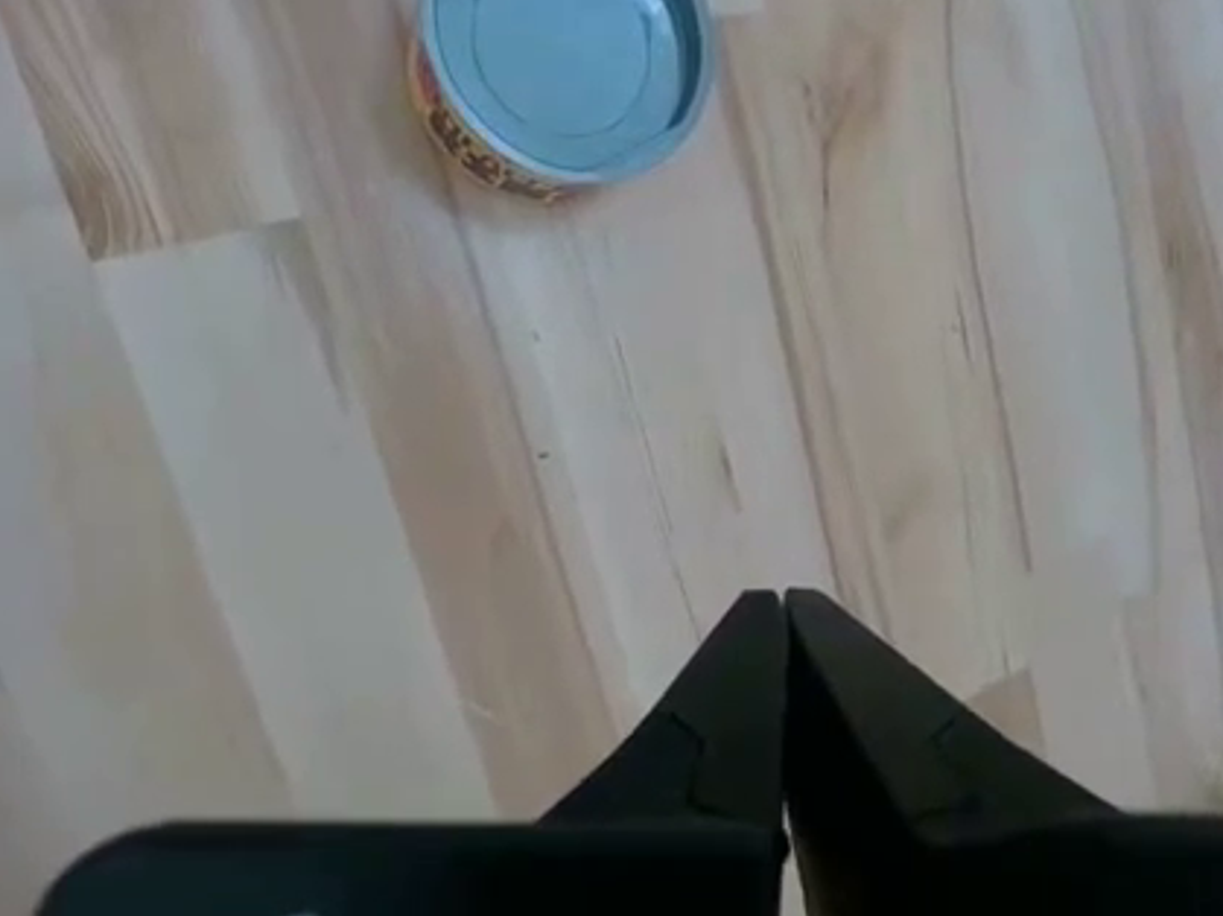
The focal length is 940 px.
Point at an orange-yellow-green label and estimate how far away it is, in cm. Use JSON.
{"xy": [488, 164], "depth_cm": 21.5}
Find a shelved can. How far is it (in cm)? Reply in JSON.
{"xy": [561, 48], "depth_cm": 21.4}
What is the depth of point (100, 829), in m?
0.21
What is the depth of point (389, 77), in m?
0.22
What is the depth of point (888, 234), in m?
0.28
